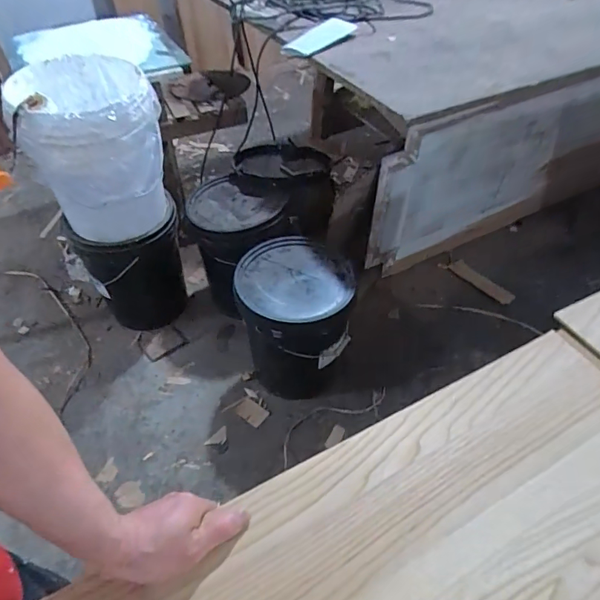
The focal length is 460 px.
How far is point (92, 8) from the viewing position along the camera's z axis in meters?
2.165

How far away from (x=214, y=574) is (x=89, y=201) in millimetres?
979

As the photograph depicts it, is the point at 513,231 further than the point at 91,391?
Yes

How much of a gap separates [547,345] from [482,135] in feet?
3.485

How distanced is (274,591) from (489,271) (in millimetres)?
1618

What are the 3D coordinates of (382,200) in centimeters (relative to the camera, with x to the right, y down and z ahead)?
(26.2, -31.5, 146.5)

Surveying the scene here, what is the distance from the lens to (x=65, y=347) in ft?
5.103

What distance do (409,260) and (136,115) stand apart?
1.035m

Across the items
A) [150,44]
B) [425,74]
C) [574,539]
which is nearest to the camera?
[574,539]

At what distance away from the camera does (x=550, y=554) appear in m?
0.447

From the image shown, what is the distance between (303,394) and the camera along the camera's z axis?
1.401 m

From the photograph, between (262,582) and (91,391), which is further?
(91,391)

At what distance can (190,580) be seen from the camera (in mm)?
428

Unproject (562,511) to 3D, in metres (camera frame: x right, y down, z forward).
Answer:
(0.276, 0.222, 0.476)

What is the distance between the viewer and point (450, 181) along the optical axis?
1.515 meters

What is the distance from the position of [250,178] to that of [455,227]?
76.9 cm

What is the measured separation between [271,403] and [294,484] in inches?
35.53

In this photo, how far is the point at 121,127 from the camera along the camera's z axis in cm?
106.9

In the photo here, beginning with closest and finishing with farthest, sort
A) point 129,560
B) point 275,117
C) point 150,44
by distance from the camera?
point 129,560 < point 150,44 < point 275,117

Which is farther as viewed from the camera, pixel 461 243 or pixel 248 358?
pixel 461 243

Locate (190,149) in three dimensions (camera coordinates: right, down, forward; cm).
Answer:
(-52.5, -72.4, 222.1)

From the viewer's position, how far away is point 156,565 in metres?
0.417

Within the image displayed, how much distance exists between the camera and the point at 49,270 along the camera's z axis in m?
1.817
